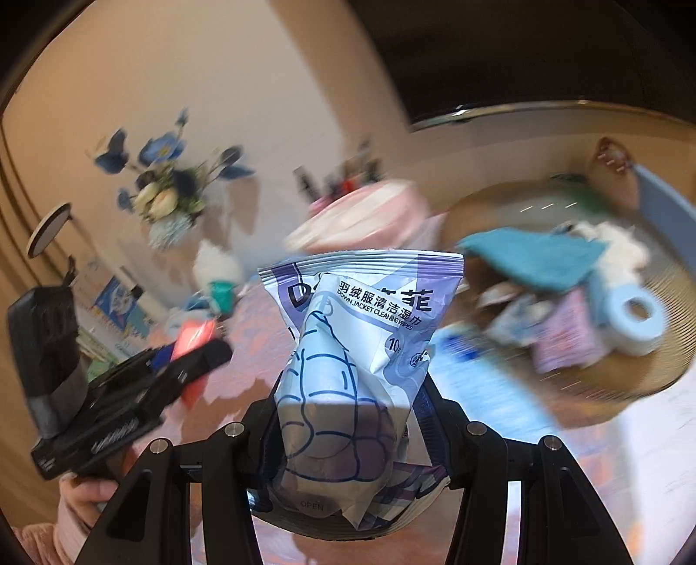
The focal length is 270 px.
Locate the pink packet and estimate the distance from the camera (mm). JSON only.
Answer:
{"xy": [192, 337], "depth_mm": 172}

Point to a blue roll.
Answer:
(635,317)

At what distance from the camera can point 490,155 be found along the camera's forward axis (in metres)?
0.351

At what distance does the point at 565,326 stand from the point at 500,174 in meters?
0.356

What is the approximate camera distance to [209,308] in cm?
41.7

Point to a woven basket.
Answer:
(648,378)

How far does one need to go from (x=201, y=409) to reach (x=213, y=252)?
273 mm

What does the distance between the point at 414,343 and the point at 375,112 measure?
384mm

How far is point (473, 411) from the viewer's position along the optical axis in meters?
0.136

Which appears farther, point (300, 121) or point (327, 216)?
point (300, 121)

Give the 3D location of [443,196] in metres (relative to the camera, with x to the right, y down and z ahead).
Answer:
(0.160, -0.194, 0.417)

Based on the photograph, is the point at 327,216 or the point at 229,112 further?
the point at 229,112

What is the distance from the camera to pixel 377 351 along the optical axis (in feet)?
0.281

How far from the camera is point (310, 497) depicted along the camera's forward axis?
0.068m

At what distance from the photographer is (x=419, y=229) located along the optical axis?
15.6cm

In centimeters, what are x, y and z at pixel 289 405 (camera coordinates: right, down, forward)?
(-1.9, 2.9, 7.5)

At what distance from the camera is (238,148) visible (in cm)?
32.3

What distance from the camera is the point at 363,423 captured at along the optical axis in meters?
0.073

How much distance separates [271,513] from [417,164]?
0.456m

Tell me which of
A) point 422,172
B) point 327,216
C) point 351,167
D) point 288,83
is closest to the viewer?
point 327,216

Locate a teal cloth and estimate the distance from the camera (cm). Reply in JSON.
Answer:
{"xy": [535, 257], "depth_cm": 18.3}
